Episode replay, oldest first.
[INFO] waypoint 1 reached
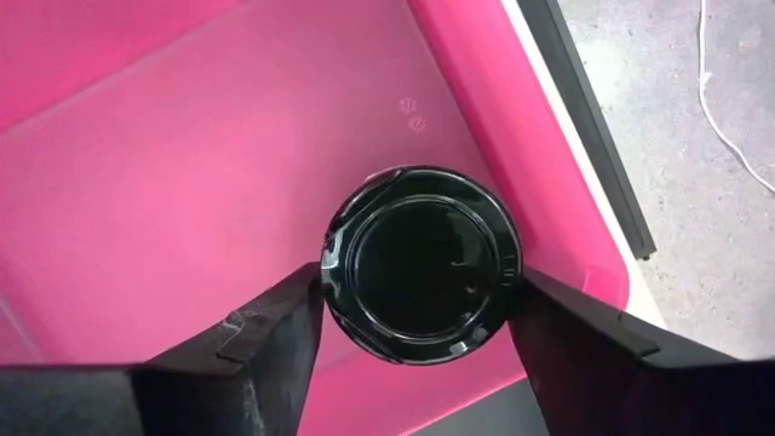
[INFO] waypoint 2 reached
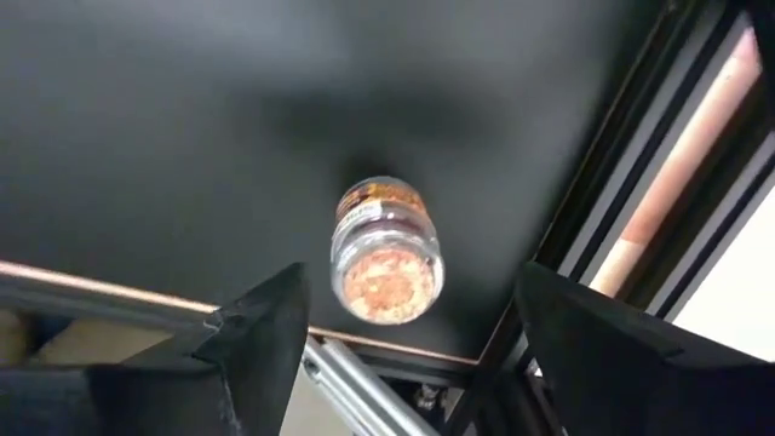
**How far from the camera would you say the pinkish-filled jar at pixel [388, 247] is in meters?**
0.133 m

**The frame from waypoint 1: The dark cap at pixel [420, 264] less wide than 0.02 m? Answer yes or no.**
No

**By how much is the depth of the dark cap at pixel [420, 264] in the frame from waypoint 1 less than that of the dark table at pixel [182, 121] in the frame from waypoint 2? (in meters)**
0.084 m

